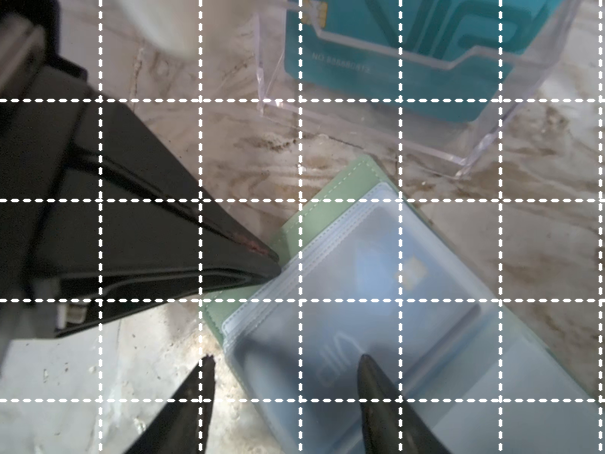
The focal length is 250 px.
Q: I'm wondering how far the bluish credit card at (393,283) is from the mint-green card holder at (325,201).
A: Close to 4.4 centimeters.
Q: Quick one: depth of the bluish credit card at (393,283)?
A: About 10.7 centimeters.
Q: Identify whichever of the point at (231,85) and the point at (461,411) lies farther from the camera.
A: The point at (231,85) is farther.
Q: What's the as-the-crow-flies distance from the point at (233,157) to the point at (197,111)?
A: Close to 3.5 centimeters.
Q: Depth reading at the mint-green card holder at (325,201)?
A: Maybe 12.1 centimeters.
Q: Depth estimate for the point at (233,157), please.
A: Roughly 13.2 centimeters from the viewpoint.
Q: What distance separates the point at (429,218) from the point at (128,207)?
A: That's roughly 11.8 centimeters.
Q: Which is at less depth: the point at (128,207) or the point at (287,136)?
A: Should be the point at (128,207).
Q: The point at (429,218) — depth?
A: Roughly 12.1 centimeters from the viewpoint.
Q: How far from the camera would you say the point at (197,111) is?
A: It's about 13.7 centimeters away.
